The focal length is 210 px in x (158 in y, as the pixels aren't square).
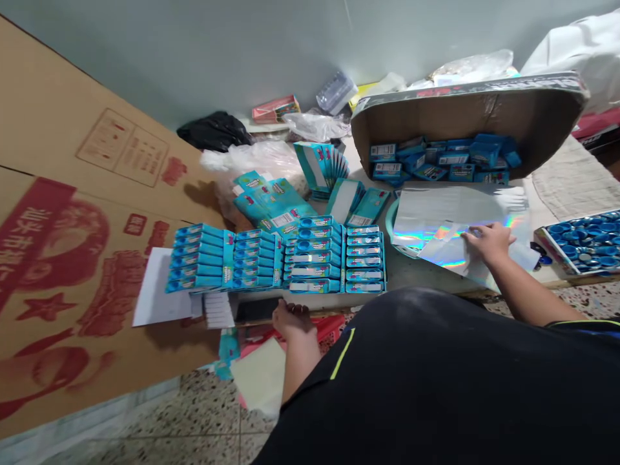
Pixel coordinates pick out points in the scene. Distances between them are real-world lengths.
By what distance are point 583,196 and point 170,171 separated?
4.302ft

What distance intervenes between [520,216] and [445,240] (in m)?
0.223

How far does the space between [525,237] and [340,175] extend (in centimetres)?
64.3

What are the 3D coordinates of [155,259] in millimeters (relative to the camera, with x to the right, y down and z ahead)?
(-409, 98, 701)

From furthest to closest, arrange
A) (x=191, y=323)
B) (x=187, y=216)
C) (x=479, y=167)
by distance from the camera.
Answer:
1. (x=187, y=216)
2. (x=191, y=323)
3. (x=479, y=167)

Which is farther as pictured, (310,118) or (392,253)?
(310,118)

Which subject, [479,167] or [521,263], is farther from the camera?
[479,167]

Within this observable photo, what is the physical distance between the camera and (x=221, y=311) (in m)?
0.771

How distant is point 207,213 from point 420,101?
878 millimetres

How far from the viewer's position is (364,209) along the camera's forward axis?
0.705 m

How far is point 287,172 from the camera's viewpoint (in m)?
0.808

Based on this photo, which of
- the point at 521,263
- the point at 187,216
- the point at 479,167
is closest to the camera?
the point at 521,263

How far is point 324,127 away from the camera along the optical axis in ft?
2.900

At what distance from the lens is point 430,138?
24.18 inches

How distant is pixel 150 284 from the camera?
0.673m

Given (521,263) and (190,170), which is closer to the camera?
(521,263)

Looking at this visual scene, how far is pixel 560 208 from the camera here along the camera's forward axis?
0.459 meters

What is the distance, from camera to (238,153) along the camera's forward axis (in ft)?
2.438

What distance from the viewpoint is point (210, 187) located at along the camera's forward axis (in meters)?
0.920

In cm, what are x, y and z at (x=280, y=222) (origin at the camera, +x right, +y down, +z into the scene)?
(-9.5, -4.8, 80.3)

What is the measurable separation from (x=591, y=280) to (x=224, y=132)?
145.8 cm

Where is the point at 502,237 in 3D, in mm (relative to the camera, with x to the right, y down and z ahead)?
(437, 15, 378)

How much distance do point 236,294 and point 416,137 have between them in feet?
3.276
